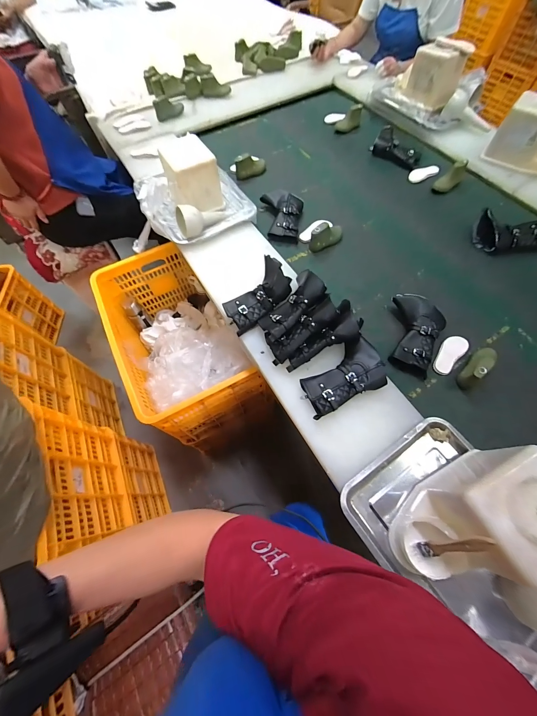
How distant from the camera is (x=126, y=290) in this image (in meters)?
1.064

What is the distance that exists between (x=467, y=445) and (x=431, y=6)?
1.915 meters

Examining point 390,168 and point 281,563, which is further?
point 390,168

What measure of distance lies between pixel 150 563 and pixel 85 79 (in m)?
2.124

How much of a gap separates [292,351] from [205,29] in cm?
215.2

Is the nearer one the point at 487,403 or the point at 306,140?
the point at 487,403

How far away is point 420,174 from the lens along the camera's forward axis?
1.041m

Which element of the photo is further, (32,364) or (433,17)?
(433,17)

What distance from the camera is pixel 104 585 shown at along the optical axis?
0.779 ft

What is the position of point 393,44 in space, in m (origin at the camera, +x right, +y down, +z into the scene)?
(0.623, -1.565, 1.378)

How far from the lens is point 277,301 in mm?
712

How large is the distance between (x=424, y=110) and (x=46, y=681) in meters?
1.711

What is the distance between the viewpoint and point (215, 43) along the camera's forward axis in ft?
4.899

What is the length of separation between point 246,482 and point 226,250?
1022 mm

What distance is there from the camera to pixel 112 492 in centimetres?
87.6

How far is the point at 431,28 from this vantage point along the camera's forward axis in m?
1.301

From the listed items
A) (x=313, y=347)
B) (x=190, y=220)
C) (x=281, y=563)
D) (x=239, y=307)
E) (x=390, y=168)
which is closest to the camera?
(x=281, y=563)

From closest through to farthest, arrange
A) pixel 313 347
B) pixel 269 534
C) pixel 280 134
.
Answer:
pixel 269 534 → pixel 313 347 → pixel 280 134

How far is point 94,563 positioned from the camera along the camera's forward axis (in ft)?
0.785

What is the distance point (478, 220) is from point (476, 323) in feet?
1.207

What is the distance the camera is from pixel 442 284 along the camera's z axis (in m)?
0.945

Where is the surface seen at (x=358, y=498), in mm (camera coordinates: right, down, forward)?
(177, 275, 541)

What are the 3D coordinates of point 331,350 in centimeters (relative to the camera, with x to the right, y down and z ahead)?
(15.3, -1.7, 67.7)
